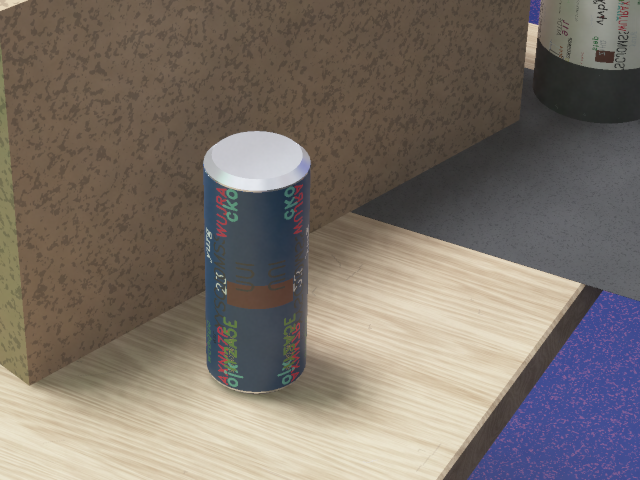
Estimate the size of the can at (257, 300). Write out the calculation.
Actual span ≈ 13.9 cm
Edge pixels: (257, 131), (257, 393)
Span in pixels = 393 - 131 = 262 px
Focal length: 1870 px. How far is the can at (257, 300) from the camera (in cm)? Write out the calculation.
Distance = focal length · actual span / span in pixels = 1870 · 13.9 / 262 = 99.2 cm
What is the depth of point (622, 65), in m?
1.193
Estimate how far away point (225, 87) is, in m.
0.994
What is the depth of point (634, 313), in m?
2.078
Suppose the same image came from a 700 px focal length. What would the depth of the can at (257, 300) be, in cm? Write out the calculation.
Distance = focal length · actual span / span in pixels = 700 · 13.9 / 262 = 37.1 cm
